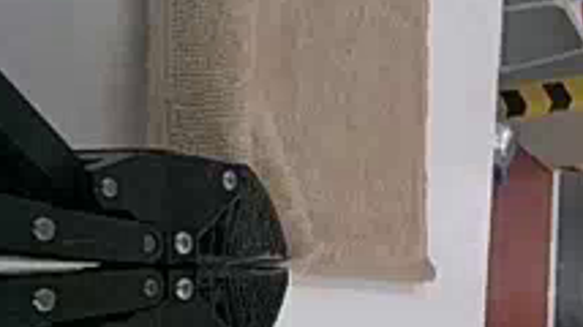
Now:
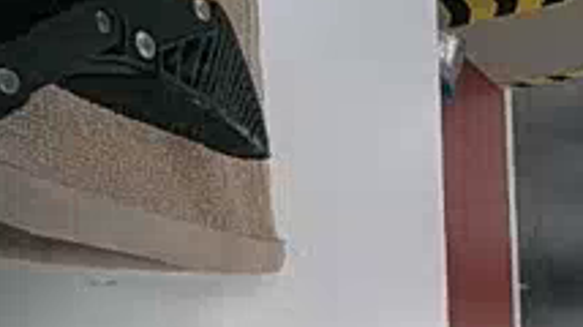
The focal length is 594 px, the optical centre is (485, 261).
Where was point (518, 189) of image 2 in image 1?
[560, 266]
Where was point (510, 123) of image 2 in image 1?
[557, 203]
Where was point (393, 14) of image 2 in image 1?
[458, 214]
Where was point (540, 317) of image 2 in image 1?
out of view
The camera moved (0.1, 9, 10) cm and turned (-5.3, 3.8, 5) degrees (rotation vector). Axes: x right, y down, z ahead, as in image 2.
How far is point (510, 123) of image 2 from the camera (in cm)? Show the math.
Same point in image 1: (557, 203)
Lens distortion: small
Without the rotation = (557, 203) rotated by (5.3, -3.8, -5) degrees = (510, 143)
Parallax in y = 143 − 123 = 20 px
Pixels from centre = 143 − 261 = -118 px
Depth = (focal length × move down − pixels from centre × move ahead) ÷ parallax = (594 × 9 − (-118) × 10) ÷ 20 = (5346 − (-1180)) ÷ 20 = 6526 ÷ 20 = 326.3 cm
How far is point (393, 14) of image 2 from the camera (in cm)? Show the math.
Same point in image 1: (458, 214)
Lens distortion: small
Without the rotation = (458, 214) rotated by (5.3, -3.8, -5) degrees = (411, 162)
Parallax in y = 162 − 14 = 148 px
Pixels from centre = 162 − 261 = -99 px
Depth = (focal length × move down − pixels from centre × move ahead) ÷ parallax = (594 × 9 − (-99) × 10) ÷ 148 = (5346 − (-990)) ÷ 148 = 6336 ÷ 148 = 42.8 cm
